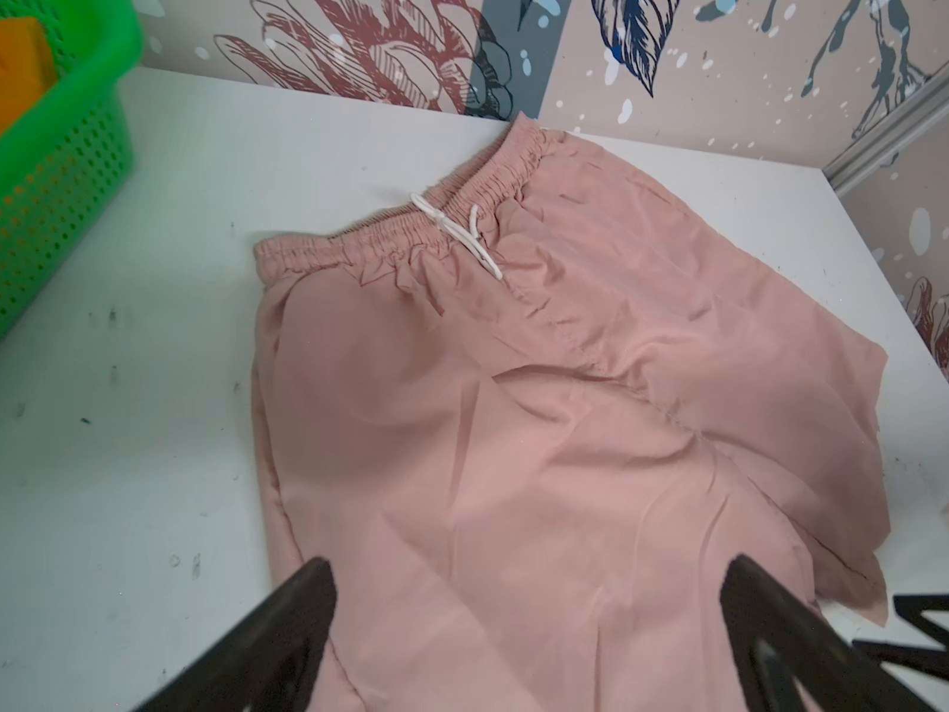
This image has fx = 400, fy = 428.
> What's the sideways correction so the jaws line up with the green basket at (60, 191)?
Left: 258 millimetres
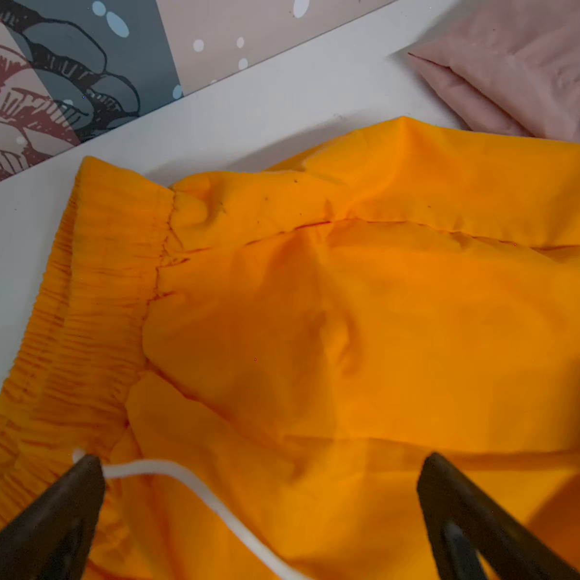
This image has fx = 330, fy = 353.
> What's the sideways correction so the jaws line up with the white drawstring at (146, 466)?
Left: 50 millimetres
